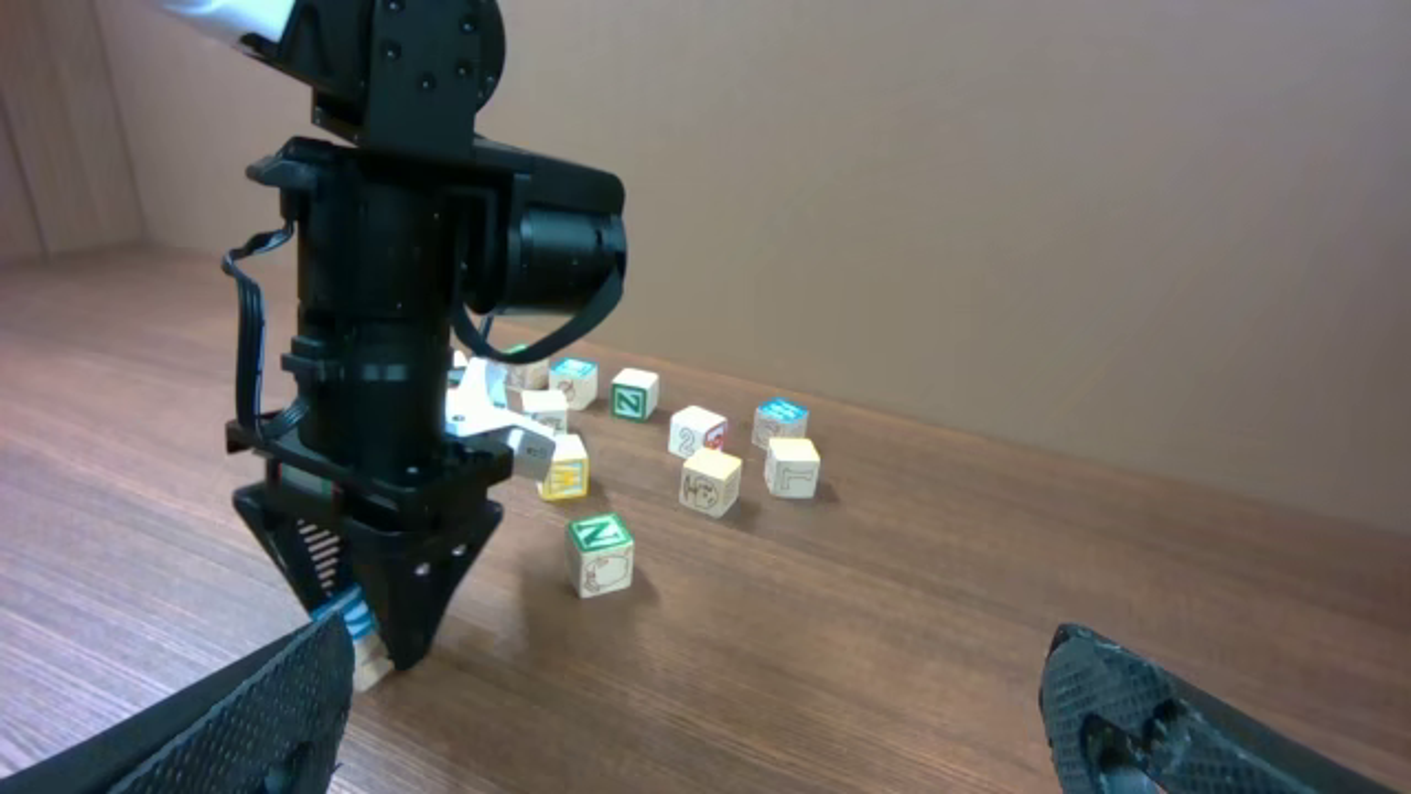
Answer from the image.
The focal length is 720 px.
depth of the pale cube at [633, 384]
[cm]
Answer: That's 56.4cm.
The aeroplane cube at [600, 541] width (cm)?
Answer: Just about 3.5cm.
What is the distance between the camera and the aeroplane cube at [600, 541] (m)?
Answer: It's 0.375m away.
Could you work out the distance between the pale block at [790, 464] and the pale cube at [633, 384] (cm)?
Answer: The distance is about 15.1cm.
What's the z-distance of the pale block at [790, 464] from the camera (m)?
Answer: It's 0.478m away.
